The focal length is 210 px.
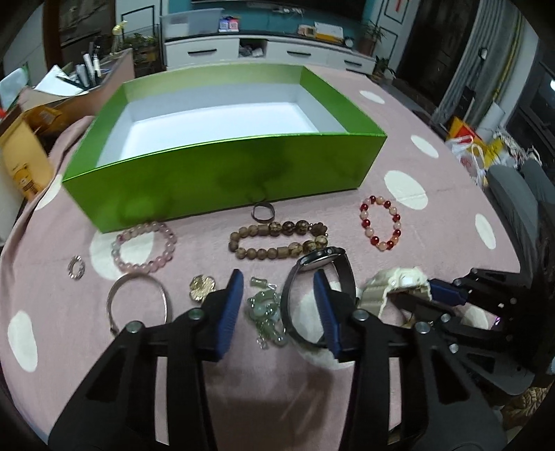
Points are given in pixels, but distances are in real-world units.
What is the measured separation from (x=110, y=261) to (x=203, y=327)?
0.444ft

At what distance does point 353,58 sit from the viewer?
157.7cm

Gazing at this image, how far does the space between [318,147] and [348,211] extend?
7.9 centimetres

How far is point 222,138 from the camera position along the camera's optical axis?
242 millimetres

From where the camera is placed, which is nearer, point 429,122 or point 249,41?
point 249,41

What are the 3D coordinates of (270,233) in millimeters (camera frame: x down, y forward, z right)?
(12, 177, -6)

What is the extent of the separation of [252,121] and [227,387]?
0.30 m

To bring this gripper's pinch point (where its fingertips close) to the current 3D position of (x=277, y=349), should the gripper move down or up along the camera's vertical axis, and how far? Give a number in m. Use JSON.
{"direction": "down", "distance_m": 0.054}

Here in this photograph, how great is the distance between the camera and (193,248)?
0.530 feet

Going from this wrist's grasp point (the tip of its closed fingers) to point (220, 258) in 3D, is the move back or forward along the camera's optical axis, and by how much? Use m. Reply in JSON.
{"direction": "forward", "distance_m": 0.030}

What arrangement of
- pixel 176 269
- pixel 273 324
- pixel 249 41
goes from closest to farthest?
pixel 273 324 → pixel 176 269 → pixel 249 41

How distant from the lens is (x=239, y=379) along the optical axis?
0.365ft

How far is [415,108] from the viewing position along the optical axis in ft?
5.96

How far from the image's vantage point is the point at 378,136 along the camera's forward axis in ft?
0.53

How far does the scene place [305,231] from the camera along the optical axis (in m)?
0.18

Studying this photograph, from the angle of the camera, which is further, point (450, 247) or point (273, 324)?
point (450, 247)

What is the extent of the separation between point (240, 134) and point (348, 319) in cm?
24.0

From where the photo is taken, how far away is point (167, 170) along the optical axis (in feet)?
0.42

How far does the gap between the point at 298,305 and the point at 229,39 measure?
187.1cm

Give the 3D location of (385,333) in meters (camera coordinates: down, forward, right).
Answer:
(0.042, 0.064, 0.040)

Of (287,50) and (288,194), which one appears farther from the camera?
(287,50)

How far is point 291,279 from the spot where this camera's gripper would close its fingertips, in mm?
12

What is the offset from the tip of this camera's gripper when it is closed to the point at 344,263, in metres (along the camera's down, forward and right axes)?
(-0.002, 0.021, 0.050)

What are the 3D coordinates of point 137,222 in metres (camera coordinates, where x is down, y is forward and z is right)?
(0.002, 0.158, -0.123)

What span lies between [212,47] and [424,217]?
6.000 ft

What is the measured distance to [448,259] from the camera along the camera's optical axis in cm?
18.8

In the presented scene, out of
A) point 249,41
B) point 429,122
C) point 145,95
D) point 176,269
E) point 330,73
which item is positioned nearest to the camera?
point 176,269
